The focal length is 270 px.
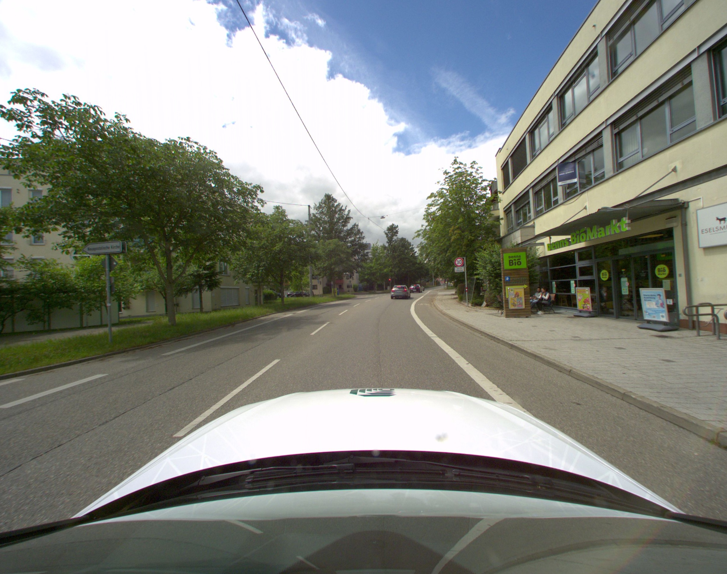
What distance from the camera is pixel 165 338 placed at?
9336 millimetres

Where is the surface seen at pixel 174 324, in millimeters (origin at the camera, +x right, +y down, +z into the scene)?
(-8726, 1737, 12231)

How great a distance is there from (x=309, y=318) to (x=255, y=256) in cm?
1016

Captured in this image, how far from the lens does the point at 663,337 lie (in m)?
6.80

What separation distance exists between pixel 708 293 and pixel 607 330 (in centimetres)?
227

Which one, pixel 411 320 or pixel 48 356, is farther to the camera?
pixel 411 320

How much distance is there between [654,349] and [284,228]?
21.2 metres

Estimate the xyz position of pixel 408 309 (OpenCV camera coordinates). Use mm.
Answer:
(2518, 1527, 17275)

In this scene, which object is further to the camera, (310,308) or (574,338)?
(310,308)

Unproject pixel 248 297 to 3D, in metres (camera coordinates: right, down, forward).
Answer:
(-14.85, 1.48, 33.60)

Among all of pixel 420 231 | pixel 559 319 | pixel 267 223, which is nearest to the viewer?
pixel 559 319

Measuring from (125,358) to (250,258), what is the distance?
14.6m

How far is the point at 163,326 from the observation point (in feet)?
39.4

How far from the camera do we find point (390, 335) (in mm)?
8505

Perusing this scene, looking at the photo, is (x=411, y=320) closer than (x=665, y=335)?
No

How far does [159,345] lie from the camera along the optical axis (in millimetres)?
8618

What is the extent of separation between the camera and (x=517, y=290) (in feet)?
38.0

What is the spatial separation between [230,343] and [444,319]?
8.76m

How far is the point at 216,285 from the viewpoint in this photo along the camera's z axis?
22.7 m

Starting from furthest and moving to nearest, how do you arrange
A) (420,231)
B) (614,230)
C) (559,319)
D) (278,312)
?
(420,231) → (278,312) → (559,319) → (614,230)

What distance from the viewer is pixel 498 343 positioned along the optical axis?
721cm

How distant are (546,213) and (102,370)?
1809 cm

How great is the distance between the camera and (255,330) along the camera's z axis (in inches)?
432
